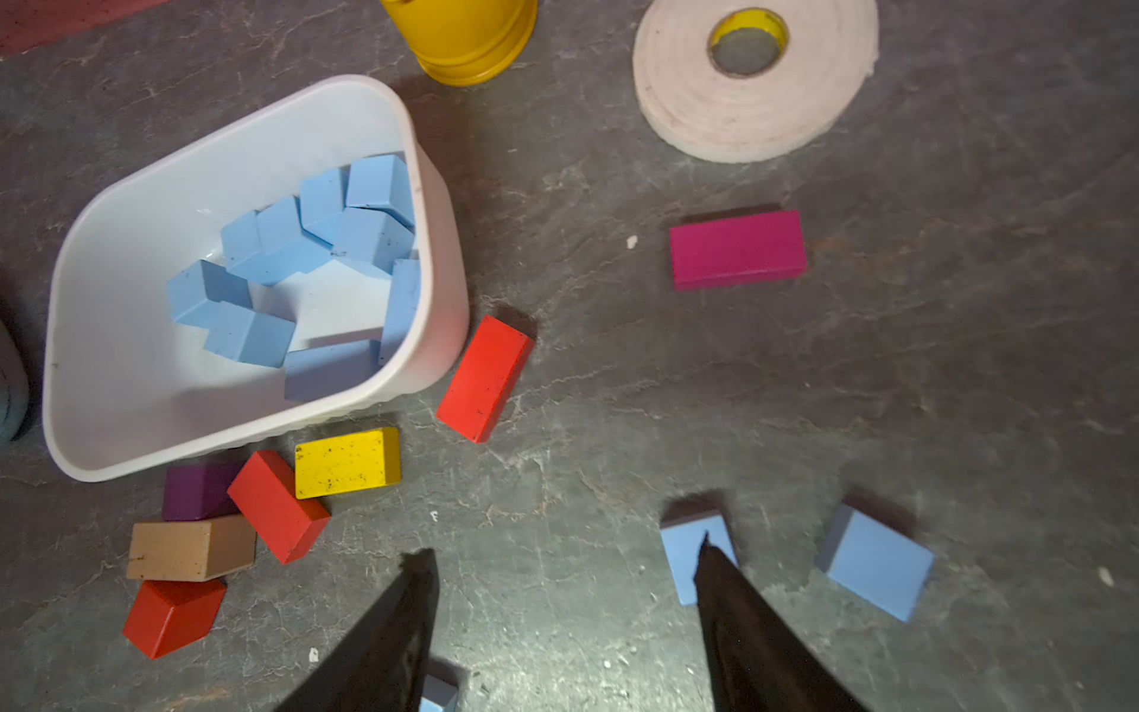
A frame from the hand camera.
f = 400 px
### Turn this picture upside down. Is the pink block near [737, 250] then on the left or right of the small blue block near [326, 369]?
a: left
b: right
a

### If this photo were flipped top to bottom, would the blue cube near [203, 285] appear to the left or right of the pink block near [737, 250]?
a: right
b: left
b

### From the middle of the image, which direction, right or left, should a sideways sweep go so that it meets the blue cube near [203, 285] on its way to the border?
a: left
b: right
a

